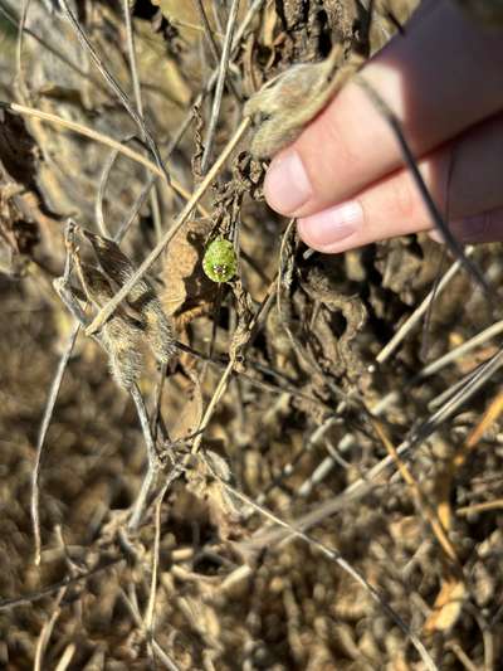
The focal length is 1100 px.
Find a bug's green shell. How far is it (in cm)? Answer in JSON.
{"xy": [220, 261], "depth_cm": 19.7}
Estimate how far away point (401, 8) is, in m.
0.253
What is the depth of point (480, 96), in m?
0.172
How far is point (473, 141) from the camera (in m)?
0.186
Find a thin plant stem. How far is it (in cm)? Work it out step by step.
Position in the image: (171, 231)
Edge pixels: (91, 334), (249, 120)
Size in the image = sqrt((249 - 91)^2 + (334 - 120)^2) = 266 px
True size ≈ 4.6 cm
Depth = focal length * true size / size in the image = 1100 * 4.6 / 266 = 19.0 cm
